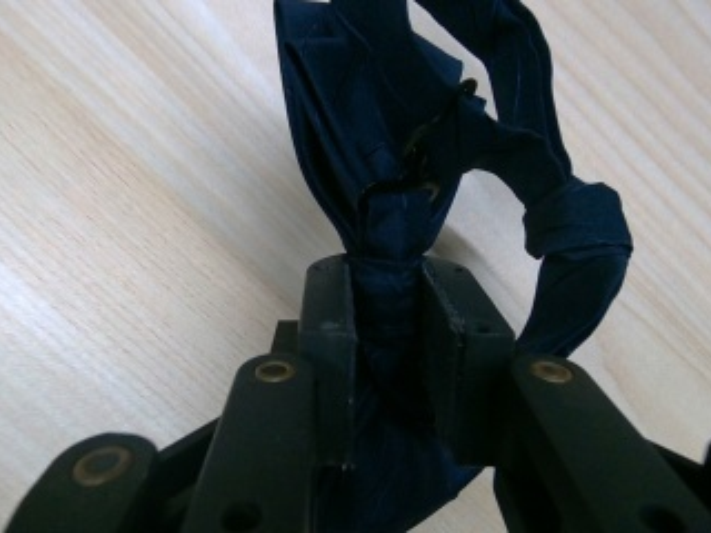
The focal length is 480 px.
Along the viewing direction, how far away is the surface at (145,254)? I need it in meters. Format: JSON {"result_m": 0.132}
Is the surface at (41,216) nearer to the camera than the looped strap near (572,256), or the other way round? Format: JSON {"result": "looped strap near (572,256)"}
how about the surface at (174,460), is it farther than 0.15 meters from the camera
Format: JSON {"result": false}
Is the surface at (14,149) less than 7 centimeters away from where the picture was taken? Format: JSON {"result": false}
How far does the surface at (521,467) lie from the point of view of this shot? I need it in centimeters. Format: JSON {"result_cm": 6.9}
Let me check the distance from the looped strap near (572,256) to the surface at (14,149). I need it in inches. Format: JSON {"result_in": 5.5}
